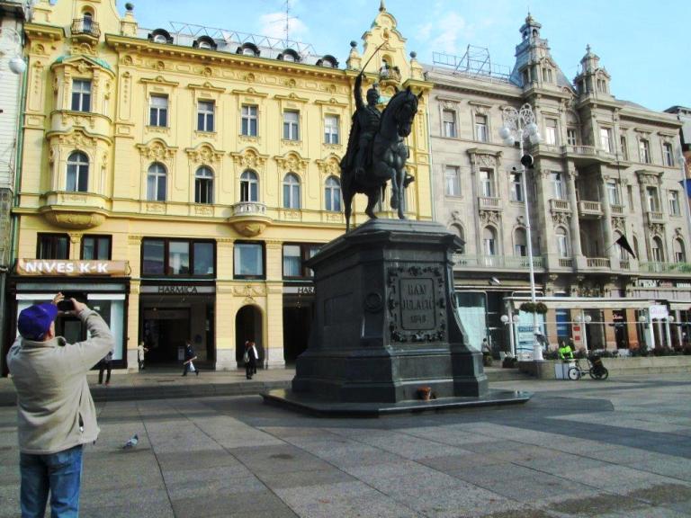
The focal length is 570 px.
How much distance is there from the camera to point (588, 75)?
4425cm

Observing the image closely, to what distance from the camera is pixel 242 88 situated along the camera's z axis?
3384 centimetres

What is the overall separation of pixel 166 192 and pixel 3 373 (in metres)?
12.0

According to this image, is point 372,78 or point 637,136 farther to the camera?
point 637,136

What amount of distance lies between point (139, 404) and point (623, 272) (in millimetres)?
36878

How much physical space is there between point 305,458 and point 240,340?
3156cm

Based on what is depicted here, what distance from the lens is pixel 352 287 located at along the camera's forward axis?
1162 cm

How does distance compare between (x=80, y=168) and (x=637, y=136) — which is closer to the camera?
(x=80, y=168)

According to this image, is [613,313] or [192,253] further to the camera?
[613,313]

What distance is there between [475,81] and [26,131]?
29321 millimetres

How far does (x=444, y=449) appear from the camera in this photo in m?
6.80

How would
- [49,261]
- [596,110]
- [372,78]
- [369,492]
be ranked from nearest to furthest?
[369,492] → [49,261] → [372,78] → [596,110]

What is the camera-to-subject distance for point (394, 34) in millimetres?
39188

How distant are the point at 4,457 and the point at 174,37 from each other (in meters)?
32.7

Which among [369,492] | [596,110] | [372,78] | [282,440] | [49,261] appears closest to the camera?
[369,492]

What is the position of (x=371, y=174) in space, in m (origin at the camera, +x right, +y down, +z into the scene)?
(0.58, -1.93, 12.83)

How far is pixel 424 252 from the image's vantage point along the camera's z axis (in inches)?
447

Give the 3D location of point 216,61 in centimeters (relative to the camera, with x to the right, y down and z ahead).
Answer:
(-758, -1160, 3322)

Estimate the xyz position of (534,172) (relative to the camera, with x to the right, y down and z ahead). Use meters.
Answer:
(13.97, -6.40, 41.72)

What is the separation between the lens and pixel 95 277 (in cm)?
2834

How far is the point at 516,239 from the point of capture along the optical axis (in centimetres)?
4041

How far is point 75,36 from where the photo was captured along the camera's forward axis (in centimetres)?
2980

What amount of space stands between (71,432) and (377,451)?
4.04 meters
